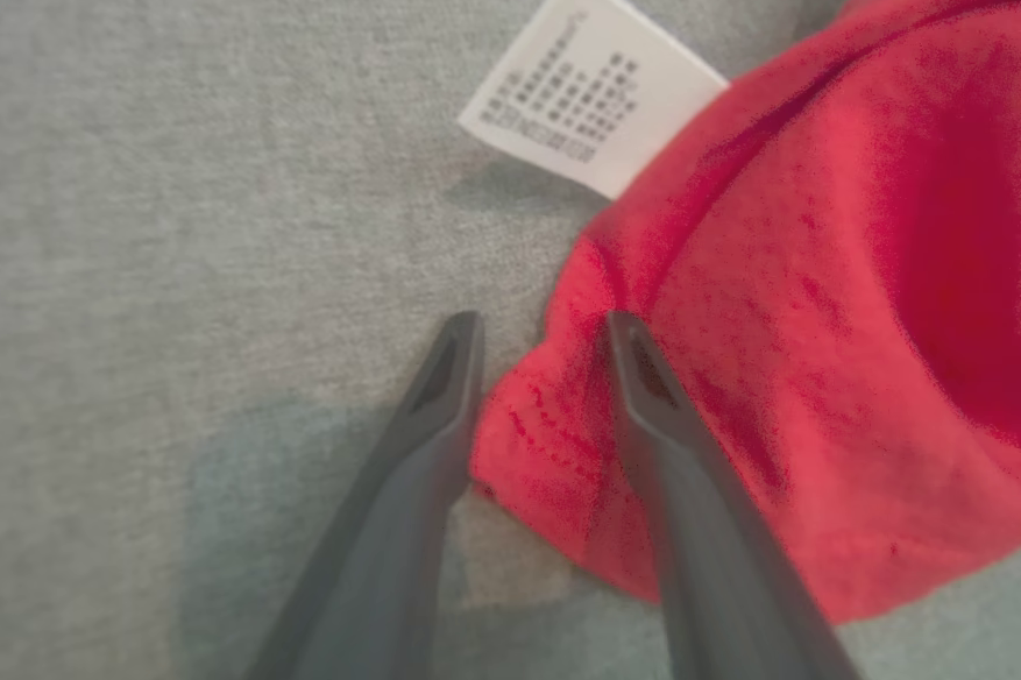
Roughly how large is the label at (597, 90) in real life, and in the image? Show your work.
True size ≈ 2.6 cm
Endpoints: (540, 166), (651, 20)
Apparent size = √((651 - 540)² + (166 - 20)²) = 183 px
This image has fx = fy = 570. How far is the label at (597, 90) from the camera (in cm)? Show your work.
Depth = focal length × true size / apparent size = 570 × 2.6 / 183 = 8.1 cm
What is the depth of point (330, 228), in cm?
8.8
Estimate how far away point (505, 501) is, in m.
0.086
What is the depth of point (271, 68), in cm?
9.2
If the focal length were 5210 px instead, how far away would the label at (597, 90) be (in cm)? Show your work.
Depth = focal length × true size / apparent size = 5210 × 2.6 / 183 = 74.0 cm
